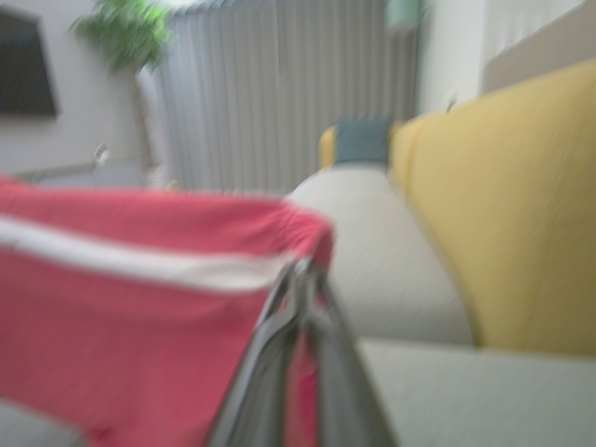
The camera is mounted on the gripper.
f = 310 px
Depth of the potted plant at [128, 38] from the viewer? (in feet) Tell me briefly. Looks like 9.4 feet.
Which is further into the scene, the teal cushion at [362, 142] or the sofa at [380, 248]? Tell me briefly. The teal cushion lies farther out.
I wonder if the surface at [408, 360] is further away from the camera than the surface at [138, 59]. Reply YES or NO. NO.
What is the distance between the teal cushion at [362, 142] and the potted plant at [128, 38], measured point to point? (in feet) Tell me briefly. They're about 7.7 feet apart.
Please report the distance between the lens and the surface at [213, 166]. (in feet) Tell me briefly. Roughly 13.0 feet.
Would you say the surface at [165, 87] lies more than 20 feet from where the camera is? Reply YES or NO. NO.
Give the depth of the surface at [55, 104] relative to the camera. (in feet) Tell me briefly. Roughly 8.1 feet from the viewpoint.
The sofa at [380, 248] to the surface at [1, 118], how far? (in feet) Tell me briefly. I get 9.3 feet.
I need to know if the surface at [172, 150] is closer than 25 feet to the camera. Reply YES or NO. YES.
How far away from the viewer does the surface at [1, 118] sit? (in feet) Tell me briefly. Looks like 7.0 feet.
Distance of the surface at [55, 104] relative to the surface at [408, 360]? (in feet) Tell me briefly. Around 10.4 feet, point to point.
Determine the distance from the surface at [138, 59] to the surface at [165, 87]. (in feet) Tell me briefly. Roughly 2.7 feet in a straight line.
